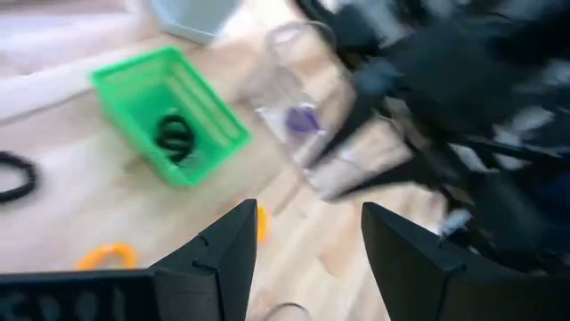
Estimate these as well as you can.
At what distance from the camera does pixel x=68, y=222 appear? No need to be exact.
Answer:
29 centimetres
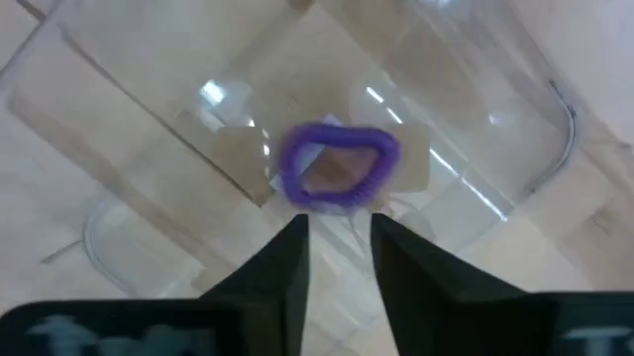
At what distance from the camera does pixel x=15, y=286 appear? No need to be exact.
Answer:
16 centimetres
